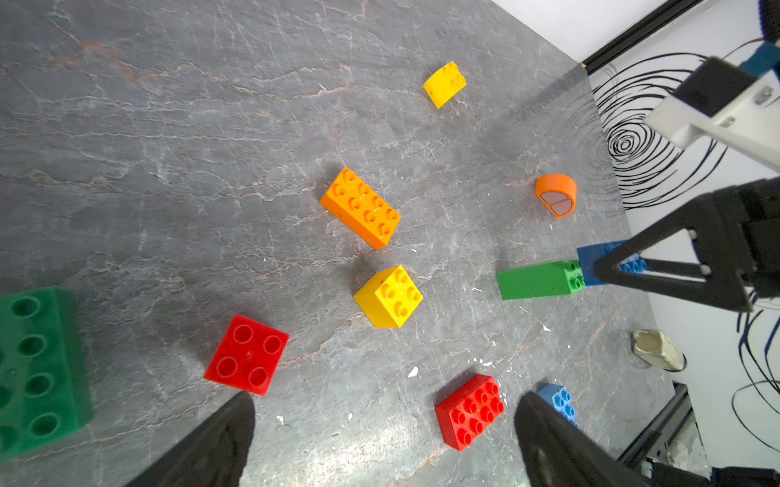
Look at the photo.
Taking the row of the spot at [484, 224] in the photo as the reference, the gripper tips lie below it.
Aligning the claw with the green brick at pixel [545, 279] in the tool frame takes 0.16 meters to the right and 0.07 meters down.
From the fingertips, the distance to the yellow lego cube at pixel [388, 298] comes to 0.10 meters.
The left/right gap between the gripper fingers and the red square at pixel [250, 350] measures 0.07 meters to the left.
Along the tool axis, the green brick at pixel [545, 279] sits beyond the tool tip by 0.17 meters.
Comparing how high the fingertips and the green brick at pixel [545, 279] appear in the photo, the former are lower.
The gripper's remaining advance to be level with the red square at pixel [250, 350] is 0.04 meters.
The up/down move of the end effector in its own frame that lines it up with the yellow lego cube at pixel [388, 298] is 0.03 meters down.
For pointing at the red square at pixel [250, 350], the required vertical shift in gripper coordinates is down.
